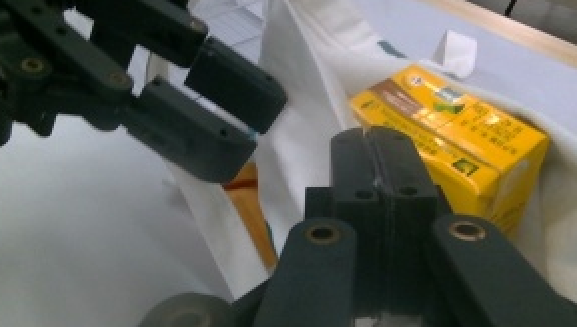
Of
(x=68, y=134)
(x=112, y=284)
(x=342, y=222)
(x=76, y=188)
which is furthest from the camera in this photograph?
(x=68, y=134)

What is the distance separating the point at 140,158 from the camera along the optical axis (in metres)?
0.322

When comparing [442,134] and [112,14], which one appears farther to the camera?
[112,14]

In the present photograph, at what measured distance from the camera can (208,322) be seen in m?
0.057

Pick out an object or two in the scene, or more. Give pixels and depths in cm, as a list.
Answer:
- carton (466, 146): 14.0 cm

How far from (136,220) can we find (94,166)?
0.067m

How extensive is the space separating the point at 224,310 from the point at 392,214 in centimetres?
3.5

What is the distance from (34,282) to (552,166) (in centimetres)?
26.9

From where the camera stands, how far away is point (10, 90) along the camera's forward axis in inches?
5.59

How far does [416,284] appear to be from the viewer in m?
0.077

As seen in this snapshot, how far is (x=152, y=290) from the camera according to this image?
24.6cm

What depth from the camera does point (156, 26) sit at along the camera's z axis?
16.7cm

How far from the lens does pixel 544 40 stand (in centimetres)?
41.9

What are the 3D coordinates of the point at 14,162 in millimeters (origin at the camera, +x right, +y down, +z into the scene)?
(-198, -1, 335)

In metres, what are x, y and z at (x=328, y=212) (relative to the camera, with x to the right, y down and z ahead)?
(0.008, 0.010, 0.086)

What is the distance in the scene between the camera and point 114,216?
28.7 cm

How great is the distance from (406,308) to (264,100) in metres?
0.113
